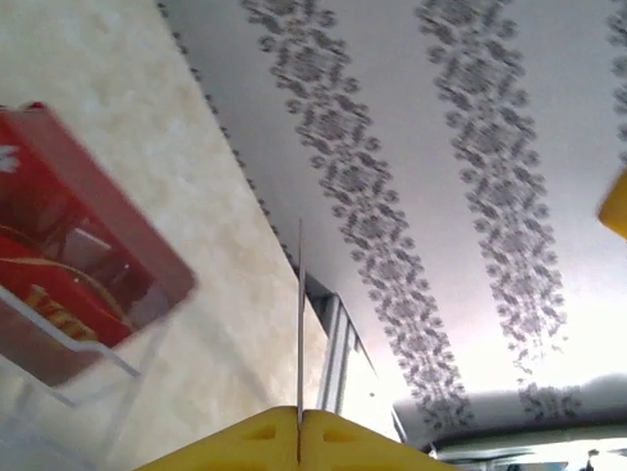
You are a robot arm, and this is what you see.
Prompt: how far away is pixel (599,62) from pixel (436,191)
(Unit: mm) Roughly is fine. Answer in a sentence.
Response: They're about 169 millimeters apart.

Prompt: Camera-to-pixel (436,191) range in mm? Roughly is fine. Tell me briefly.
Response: Somewhere near 502 millimeters.

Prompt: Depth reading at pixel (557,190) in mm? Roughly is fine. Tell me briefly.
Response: Looks like 483 millimeters.

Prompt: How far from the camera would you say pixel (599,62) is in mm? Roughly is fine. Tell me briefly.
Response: Around 416 millimeters.

